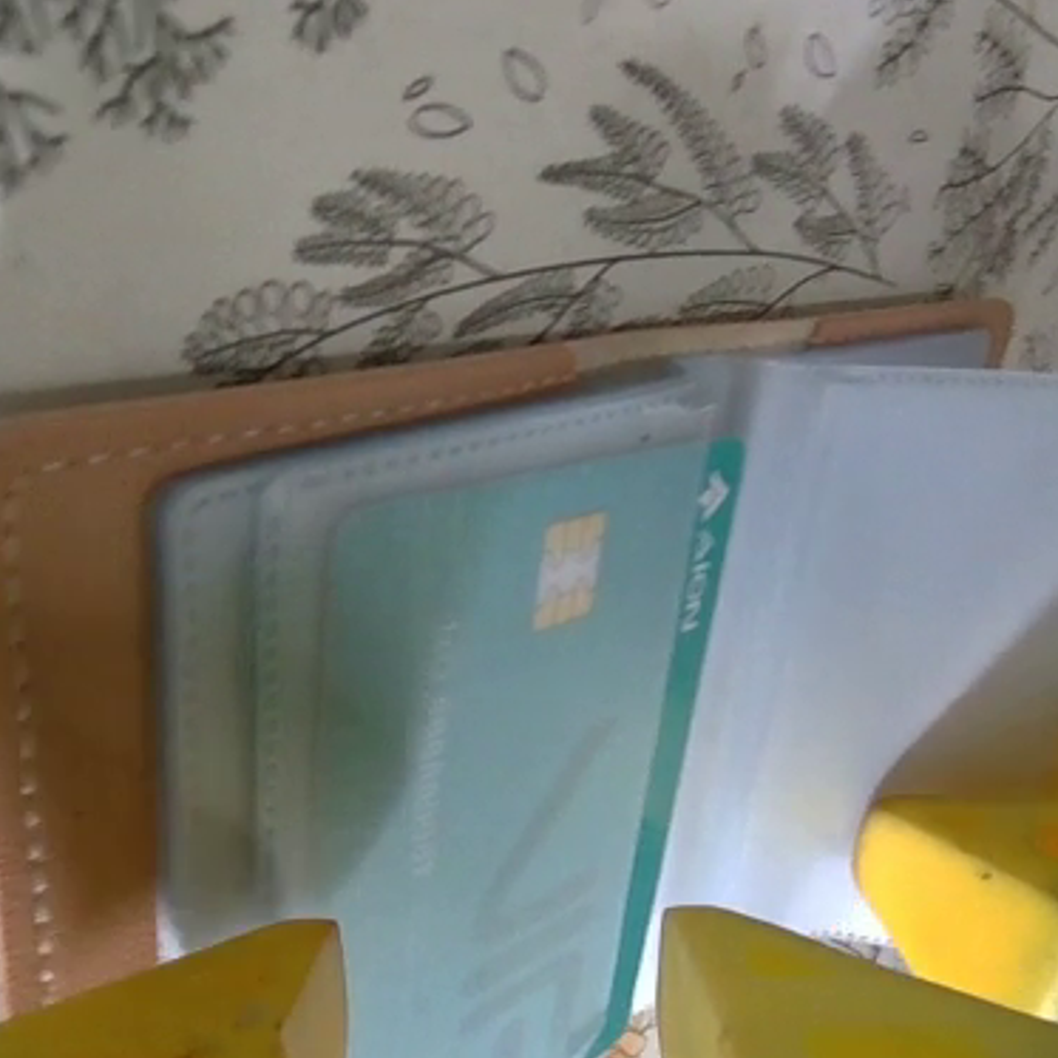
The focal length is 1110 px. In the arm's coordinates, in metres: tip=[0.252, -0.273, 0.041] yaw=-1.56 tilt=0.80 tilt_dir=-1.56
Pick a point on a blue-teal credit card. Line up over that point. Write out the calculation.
Blue-teal credit card: at (503, 616)
Going straight down, the gripper lands at: (391, 886)
Gap right in the image ≈ 0.014 m
Gap up in the image ≈ 0.023 m
Image right, in the arm's axes = (cos(yaw), sin(yaw)) = (cos(-1.56), sin(-1.56)) = (0.011, -1.000)
Image up, in the arm's axes = (-sin(yaw), cos(yaw)) = (1.000, 0.011)
Move = gap right * image right + gap up * image up = 0.014 * (0.011, -1.000) + 0.023 * (1.000, 0.011) = (0.023, -0.014) m
Target = tip + move = (0.252, -0.273) + (0.023, -0.014) = (0.275, -0.287) m
Distance to move = sqrt(0.023^2 + (-0.014)^2) = 0.027 m
Lined up before moving (within 0.02 m)? 0.027 >= 0.02, so no
